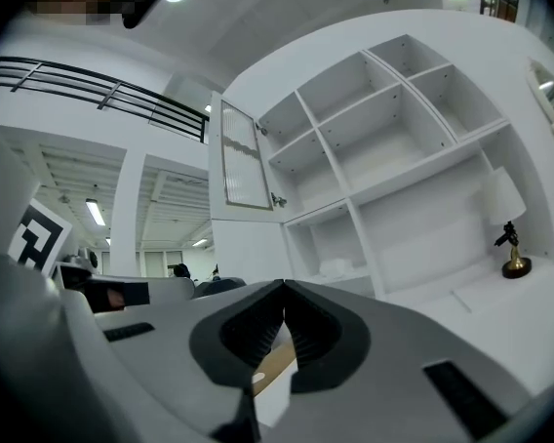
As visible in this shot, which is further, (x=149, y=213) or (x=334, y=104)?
(x=149, y=213)

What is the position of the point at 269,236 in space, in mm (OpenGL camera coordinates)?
(-52, -108, -1049)

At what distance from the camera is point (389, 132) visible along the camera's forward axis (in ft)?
1.796

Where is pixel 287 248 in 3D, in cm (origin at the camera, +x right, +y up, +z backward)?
(4.1, -11.0, -59.5)

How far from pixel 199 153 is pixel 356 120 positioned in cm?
220.9

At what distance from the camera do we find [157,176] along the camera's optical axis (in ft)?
6.098

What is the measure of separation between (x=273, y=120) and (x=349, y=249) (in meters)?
0.868

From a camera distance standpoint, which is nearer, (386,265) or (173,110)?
(386,265)

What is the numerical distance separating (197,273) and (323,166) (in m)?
6.203

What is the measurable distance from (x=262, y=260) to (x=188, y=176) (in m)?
1.861

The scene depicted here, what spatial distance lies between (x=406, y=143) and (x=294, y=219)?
25.82 inches

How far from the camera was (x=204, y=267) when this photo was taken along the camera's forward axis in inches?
219.36

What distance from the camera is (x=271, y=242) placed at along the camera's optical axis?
1.036m

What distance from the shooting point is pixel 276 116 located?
2.551 ft

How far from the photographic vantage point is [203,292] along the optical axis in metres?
0.651

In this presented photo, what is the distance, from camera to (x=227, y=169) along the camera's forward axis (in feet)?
1.585

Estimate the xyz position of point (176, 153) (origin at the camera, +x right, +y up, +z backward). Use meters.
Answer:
(-1.405, 0.915, -1.705)

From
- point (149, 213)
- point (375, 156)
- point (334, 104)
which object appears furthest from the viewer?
point (149, 213)

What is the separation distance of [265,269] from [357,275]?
73.4 centimetres

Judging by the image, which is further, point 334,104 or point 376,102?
point 334,104

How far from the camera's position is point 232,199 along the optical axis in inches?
17.95

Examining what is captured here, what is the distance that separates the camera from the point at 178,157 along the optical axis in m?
1.730

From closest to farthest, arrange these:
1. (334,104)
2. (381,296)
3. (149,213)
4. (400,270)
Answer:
(381,296)
(400,270)
(334,104)
(149,213)
